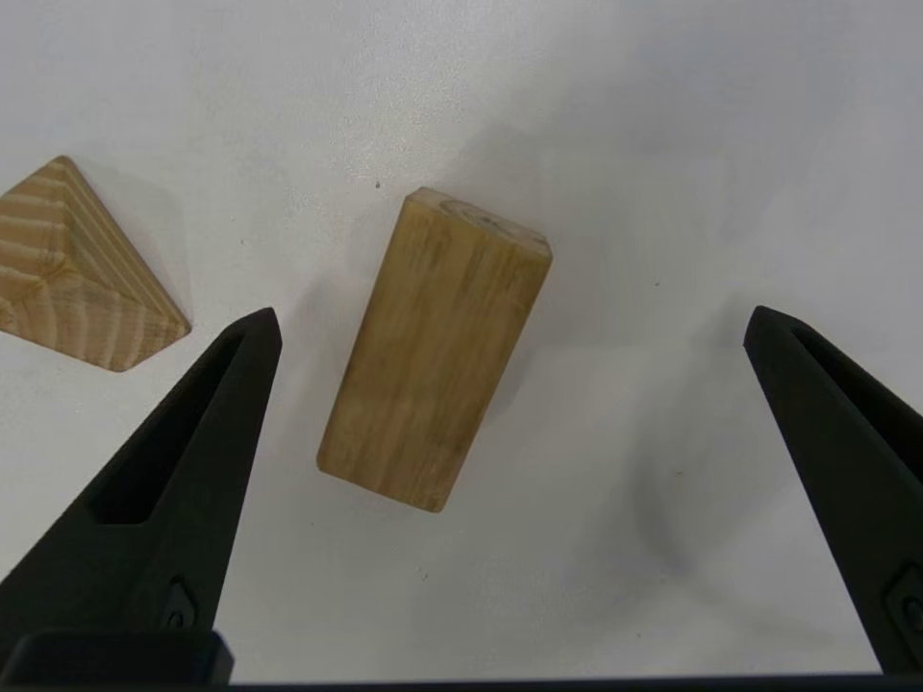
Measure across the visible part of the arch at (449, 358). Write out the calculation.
Physical span: about 2.8 cm
Endpoints: (361, 324), (500, 379)
Apparent span = sqrt((500 - 361)^2 + (379 - 324)^2) = 149 px
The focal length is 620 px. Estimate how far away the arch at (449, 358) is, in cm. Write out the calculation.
Distance = focal length * physical span / apparent span = 620 * 2.8 / 149 = 11.7 cm
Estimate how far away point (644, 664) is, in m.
0.181
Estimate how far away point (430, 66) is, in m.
0.129
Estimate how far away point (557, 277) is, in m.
0.143
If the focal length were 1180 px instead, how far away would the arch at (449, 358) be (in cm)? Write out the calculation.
Distance = focal length * physical span / apparent span = 1180 * 2.8 / 149 = 22.2 cm
